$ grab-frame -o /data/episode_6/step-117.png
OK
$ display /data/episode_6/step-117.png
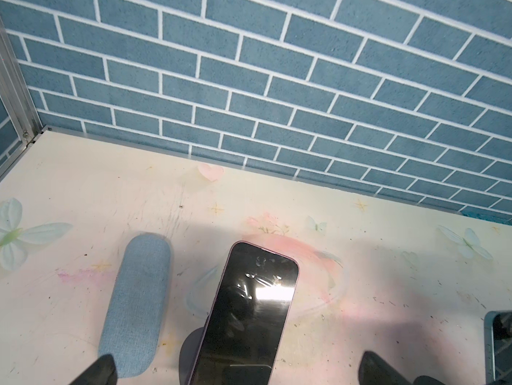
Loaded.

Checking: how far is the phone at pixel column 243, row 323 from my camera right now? 21.8 cm
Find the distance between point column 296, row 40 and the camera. 41.6 cm
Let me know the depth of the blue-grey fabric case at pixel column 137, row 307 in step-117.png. 25.7 cm
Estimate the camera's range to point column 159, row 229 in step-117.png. 37.2 cm
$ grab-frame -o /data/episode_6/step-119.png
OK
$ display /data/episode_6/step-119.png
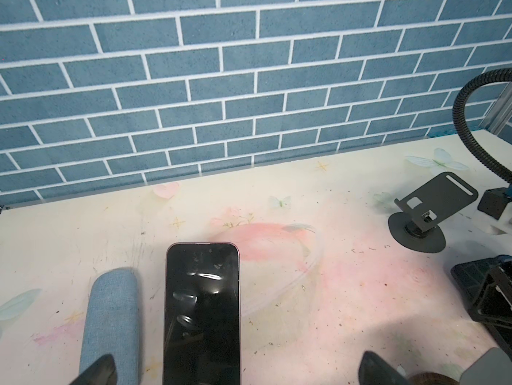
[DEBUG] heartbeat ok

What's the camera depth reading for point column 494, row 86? 65.4 cm
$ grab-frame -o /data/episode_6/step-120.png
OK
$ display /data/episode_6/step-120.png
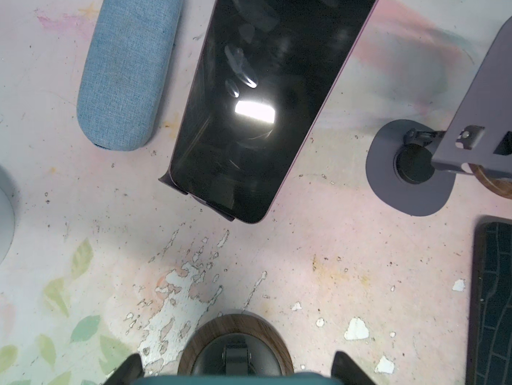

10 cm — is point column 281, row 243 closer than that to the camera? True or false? False
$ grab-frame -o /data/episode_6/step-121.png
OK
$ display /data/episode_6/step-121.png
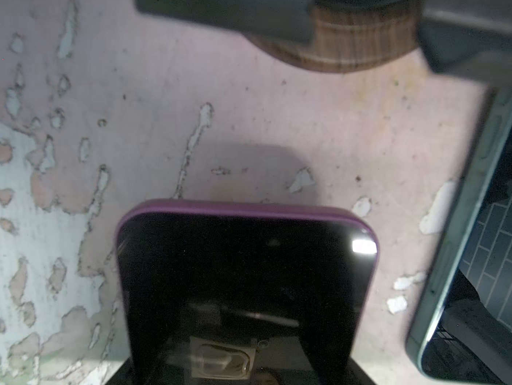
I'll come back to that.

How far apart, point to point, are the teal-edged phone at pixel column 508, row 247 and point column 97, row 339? 15.4 cm
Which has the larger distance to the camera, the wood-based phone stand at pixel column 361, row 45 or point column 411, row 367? Point column 411, row 367
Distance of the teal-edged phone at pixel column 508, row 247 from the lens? 9.0 cm
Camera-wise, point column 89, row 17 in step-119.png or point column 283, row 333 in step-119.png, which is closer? Point column 283, row 333 in step-119.png
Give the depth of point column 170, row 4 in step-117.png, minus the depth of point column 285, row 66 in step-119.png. -10.5 cm
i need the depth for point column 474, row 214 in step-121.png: 8.5 cm
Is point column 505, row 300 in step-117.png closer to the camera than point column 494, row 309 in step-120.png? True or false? False
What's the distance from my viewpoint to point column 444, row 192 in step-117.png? 64.8 cm
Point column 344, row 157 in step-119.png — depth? 58.5 cm
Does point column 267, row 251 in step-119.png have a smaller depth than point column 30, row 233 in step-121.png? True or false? False
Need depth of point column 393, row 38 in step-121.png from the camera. 7.7 cm
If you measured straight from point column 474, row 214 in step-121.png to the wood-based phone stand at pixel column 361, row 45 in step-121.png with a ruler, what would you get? 6.1 cm
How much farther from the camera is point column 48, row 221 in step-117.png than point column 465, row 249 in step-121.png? 23.9 cm
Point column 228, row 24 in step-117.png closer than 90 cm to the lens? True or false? True
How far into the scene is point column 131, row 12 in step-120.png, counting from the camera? 21.0 cm
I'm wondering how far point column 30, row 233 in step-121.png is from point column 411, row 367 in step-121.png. 15.9 cm
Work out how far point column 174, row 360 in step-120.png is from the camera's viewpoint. 18.3 cm
